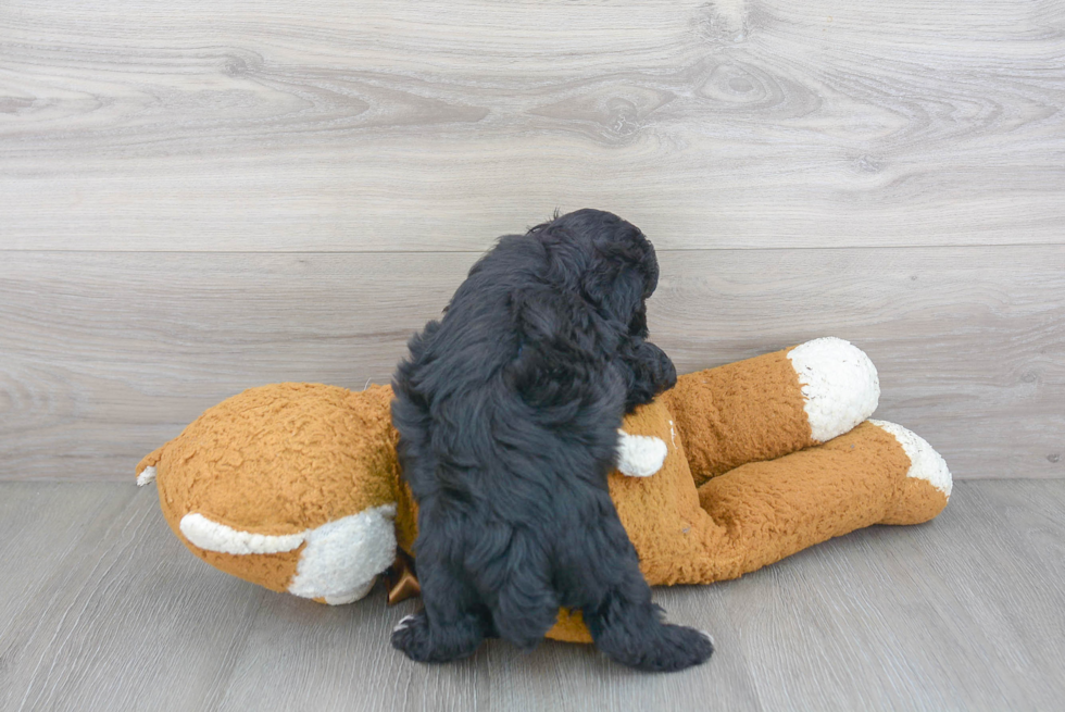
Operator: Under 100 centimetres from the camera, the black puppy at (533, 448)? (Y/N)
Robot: Y
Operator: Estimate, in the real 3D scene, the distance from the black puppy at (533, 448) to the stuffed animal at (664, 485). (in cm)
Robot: About 15.7 centimetres, straight-line.
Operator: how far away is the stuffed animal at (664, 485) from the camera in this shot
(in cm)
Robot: It's about 77.9 centimetres away.
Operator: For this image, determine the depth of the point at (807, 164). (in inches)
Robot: Close to 35.2 inches.
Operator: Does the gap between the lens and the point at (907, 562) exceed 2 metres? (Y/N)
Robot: N
